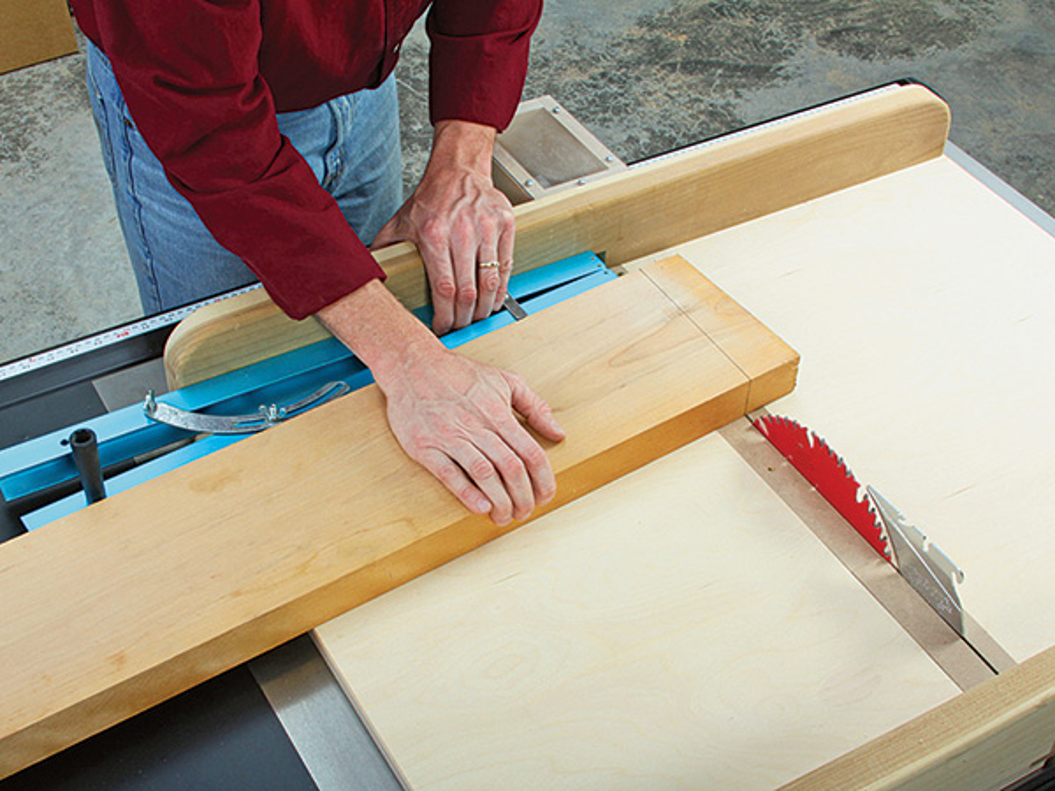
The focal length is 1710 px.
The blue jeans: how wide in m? 0.32
